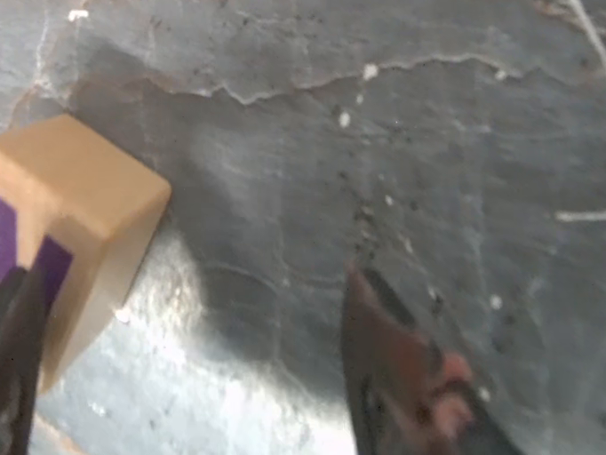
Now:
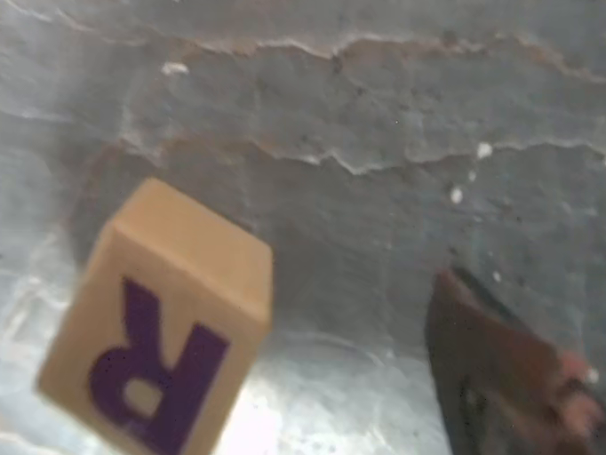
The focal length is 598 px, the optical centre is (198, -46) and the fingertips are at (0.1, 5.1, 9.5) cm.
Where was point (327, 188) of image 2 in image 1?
[219, 120]
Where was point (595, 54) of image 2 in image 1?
out of view
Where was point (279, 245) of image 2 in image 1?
[178, 178]
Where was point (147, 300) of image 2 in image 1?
[6, 213]
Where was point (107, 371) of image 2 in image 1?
out of view
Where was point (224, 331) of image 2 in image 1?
[68, 242]
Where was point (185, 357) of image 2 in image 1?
[36, 265]
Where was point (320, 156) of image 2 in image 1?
[211, 89]
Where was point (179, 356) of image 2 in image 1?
[32, 265]
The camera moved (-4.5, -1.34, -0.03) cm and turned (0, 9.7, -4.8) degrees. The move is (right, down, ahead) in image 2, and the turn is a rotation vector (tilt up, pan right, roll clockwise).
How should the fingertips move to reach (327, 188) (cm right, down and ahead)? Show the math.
Same point in image 1: (219, 120)
Lens distortion: small
Without the rotation = (219, 120) rotated by (0, -9.7, 4.8) degrees = (103, 119)
Parallax in x = 103 - 327 = -224 px
Pixels from centre = 103 - 198 = -95 px
Depth = (focal length * move right - pixels from centre * move ahead) / parallax = (598 * (-4.5) - (-95) * (-0.03)) / (-224) = (-2691 - 2.85) / (-224) = -2693.85 / (-224) = 12.0 cm
Right of the camera ~ 2.6 cm
Down from the camera ~ 4.4 cm
From the fingertips = (right, down, depth) - fingertips = (2.6, 4.4, 12.0) - (0.1, 5.1, 9.5) = (2.5, -0.7, 2.5) cm
Would the fingertips close on that exact spot? no
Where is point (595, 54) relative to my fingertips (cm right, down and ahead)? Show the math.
Same point in image 1: out of view, so can't triangulate
Depth by eye ~ 11.6 cm
Right of the camera ~ 7.8 cm
Down from the camera ~ 1.8 cm
From the fingertips = (right, down, depth) - fingertips = (7.8, 1.8, 11.6) - (0.1, 5.1, 9.5) = (7.7, -3.3, 2.1) cm
Would the fingertips close on that exact spot? no
